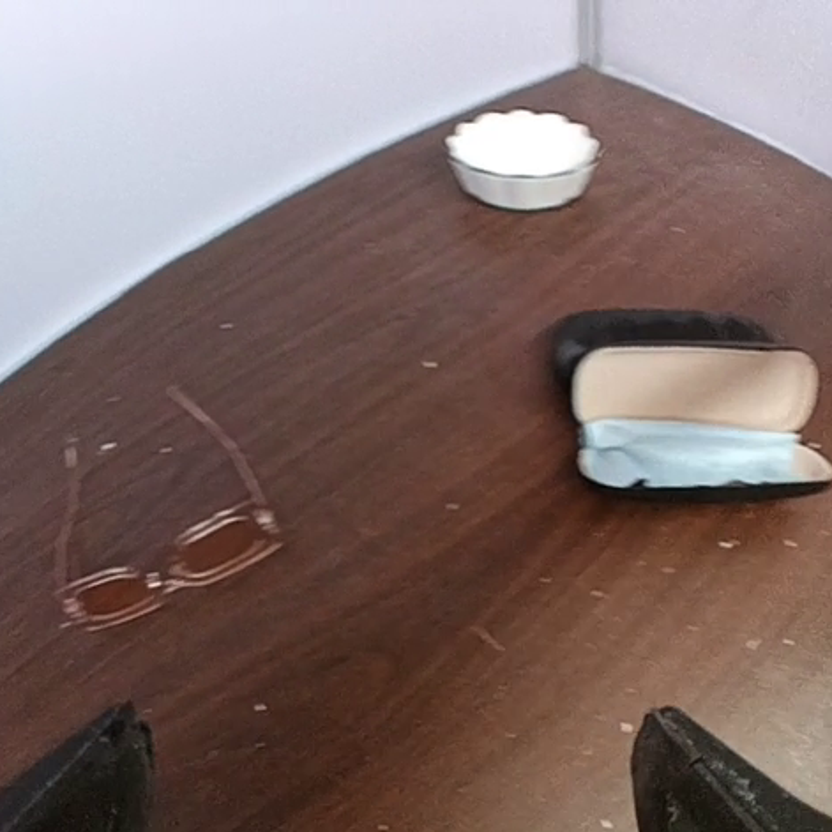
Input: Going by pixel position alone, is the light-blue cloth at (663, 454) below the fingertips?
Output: No.
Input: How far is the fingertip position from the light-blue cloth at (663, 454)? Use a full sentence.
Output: The light-blue cloth at (663, 454) is located 28.6 centimetres from the end effector's fingertips.
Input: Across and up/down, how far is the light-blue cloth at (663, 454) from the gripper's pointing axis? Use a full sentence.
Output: In the gripper frame, pointing the fingers straight at the light-blue cloth at (663, 454) calls for a shift of 15.9 centimetres right and 5.4 centimetres down.
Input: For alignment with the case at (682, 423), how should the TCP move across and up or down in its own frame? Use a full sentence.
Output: To line the gripper up with the case at (682, 423) in its own frame, it should move 17.5 centimetres right and 3.8 centimetres down.
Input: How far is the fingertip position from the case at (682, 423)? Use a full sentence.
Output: The case at (682, 423) is located 30.2 centimetres from the end effector's fingertips.
